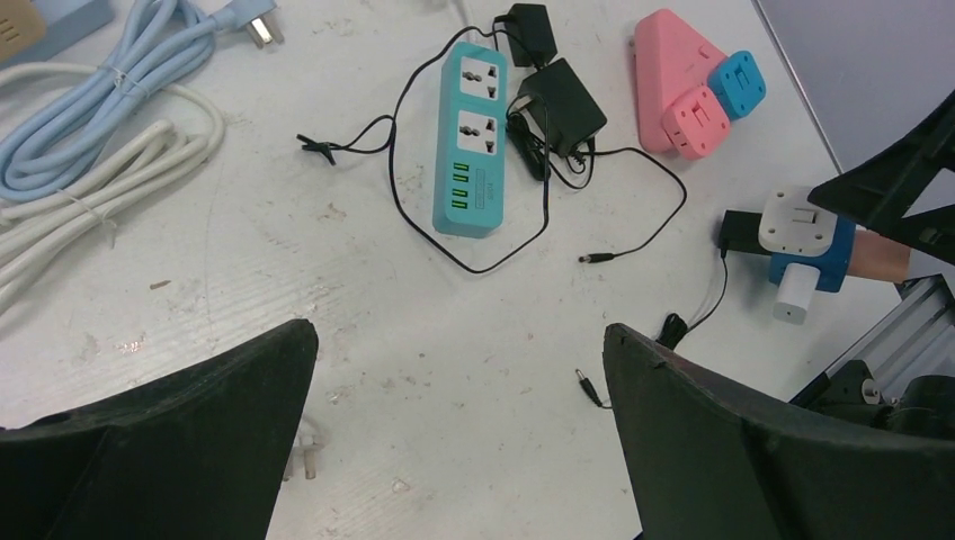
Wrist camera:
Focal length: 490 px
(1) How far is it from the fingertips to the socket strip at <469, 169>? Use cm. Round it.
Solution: ~26 cm
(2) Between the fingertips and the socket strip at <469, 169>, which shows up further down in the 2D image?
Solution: the fingertips
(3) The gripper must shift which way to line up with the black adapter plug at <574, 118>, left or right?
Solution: right
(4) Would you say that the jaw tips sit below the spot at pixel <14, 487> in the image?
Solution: no
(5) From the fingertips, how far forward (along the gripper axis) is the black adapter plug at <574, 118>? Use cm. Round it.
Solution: ~29 cm
